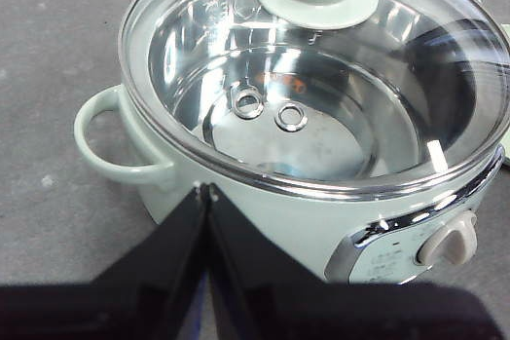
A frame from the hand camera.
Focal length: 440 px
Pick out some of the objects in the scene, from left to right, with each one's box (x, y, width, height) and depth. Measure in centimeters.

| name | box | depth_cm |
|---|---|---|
| silver metal ring | [233, 88, 31, 32] | 37.0 |
| silver metal ring | [274, 101, 34, 31] | 35.8 |

